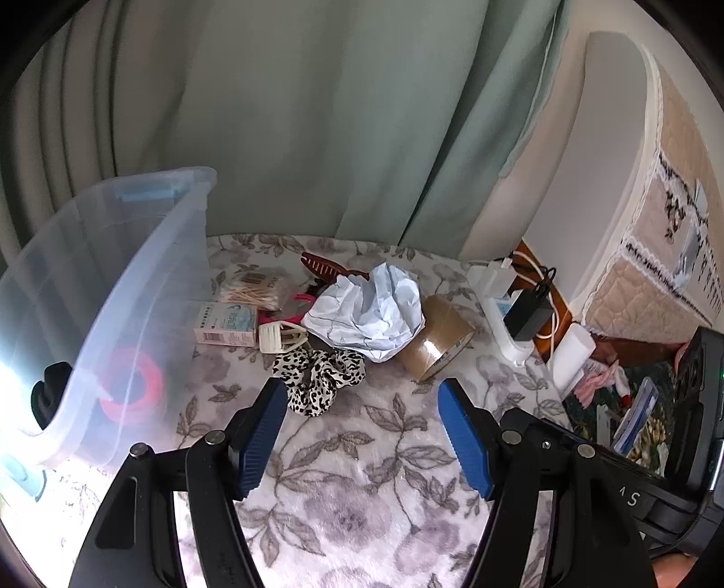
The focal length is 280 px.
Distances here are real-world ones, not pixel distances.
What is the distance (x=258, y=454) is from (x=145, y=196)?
34.5 cm

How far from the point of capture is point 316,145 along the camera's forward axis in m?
0.328

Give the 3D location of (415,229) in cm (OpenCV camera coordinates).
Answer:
(10.1, -14.1, 48.6)

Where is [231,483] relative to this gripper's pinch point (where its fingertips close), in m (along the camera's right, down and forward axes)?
(-0.036, 0.015, -0.070)

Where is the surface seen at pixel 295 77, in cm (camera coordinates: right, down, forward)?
(-8.0, -28.2, 24.6)

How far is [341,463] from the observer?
0.724ft

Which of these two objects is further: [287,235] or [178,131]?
[287,235]

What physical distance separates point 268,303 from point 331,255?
16.5cm

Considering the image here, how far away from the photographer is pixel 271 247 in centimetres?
41.2

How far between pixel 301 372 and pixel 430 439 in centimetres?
14.5

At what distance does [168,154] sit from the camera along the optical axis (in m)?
0.284

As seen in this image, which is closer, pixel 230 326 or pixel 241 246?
pixel 230 326

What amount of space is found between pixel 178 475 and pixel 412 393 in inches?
10.21

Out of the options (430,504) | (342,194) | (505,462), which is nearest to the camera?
(505,462)

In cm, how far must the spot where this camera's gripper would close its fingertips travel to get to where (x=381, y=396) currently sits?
16.1

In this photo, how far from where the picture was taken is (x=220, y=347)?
0.276 metres

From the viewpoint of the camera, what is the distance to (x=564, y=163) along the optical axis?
0.363m

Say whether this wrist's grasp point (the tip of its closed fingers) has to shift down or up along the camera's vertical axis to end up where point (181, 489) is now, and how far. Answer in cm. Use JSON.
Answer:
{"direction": "down", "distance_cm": 2.0}

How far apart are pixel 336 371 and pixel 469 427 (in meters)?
0.168

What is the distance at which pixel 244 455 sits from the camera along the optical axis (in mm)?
67

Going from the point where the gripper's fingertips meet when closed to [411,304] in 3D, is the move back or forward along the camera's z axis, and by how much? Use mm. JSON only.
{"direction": "forward", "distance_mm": 117}

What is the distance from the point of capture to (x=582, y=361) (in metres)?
0.318

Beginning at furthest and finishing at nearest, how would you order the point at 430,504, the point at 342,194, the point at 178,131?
1. the point at 342,194
2. the point at 178,131
3. the point at 430,504

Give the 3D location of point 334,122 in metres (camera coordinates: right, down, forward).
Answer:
(-0.035, -0.244, 0.307)

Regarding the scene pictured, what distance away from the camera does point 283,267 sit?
15.26 inches

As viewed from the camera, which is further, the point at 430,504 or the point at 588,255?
the point at 588,255

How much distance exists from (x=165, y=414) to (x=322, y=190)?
1.170 ft
